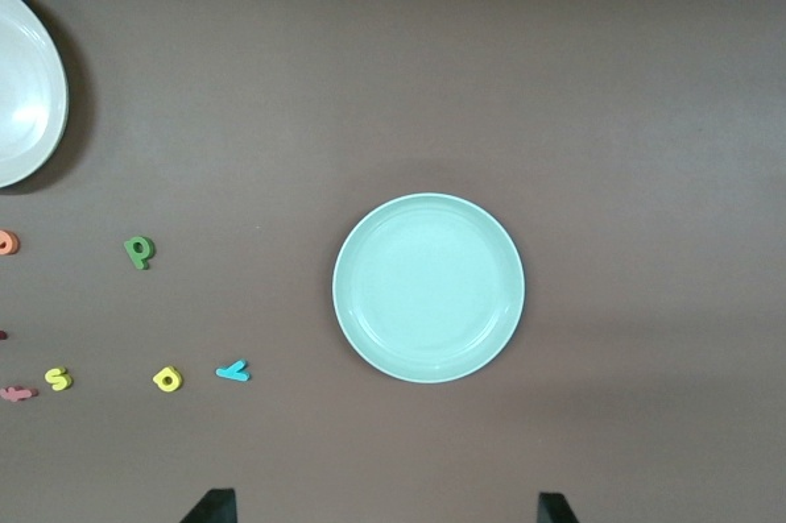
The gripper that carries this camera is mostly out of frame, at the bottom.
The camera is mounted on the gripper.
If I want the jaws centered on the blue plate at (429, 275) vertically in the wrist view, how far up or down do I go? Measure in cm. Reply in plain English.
The up/down offset of the blue plate from the tool axis, in the gripper frame, is 6.0 centimetres up.
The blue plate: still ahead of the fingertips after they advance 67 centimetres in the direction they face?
No.
